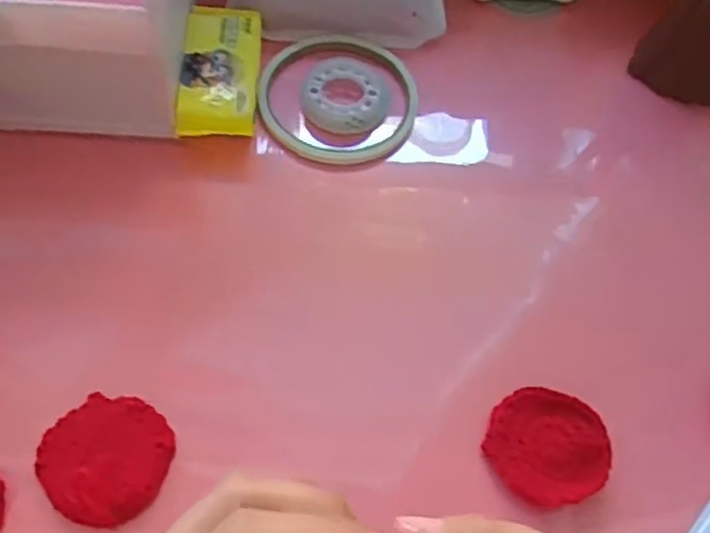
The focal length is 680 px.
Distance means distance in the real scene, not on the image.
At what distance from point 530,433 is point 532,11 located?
0.919 feet

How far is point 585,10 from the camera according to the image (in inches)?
17.23

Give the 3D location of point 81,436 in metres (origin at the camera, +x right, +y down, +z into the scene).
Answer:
(-0.113, 0.070, 0.277)

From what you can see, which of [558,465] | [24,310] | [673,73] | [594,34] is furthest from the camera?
[24,310]

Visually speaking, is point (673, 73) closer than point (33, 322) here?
Yes

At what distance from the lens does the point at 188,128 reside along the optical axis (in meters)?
0.351

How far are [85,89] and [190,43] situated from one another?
6.2cm

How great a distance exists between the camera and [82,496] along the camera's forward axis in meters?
0.264

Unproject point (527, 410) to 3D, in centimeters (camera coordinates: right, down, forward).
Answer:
(7.6, 6.3, 30.6)

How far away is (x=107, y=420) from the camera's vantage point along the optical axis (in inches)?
10.99

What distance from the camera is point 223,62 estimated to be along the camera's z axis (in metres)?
0.366

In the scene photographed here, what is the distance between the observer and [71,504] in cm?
26.3

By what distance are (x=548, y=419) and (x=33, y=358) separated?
627 millimetres

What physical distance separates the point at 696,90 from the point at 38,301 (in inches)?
25.42

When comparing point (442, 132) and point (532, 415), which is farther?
point (442, 132)

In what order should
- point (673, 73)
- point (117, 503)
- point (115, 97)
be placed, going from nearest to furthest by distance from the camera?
point (117, 503) → point (115, 97) → point (673, 73)

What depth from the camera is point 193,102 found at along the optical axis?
13.68 inches

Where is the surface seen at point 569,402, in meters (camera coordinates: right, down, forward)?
(0.094, 0.059, 0.306)

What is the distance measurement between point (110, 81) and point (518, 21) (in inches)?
10.49

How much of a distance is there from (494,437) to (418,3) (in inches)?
9.76

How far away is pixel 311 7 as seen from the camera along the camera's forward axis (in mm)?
388

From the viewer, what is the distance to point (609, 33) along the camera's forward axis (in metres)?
0.449

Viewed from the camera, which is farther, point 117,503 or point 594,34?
point 594,34
